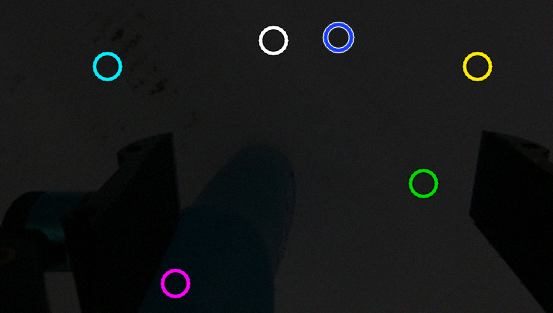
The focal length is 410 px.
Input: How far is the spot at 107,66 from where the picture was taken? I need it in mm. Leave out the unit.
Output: 280
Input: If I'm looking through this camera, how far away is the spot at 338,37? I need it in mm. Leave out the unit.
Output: 264
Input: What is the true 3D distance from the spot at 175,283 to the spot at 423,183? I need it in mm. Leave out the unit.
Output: 204
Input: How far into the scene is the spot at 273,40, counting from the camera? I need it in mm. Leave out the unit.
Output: 268
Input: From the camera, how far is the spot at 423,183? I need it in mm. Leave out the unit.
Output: 275
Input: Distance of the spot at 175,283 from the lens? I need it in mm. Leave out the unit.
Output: 119
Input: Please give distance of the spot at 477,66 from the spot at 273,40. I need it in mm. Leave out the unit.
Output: 136
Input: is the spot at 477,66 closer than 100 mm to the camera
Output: no
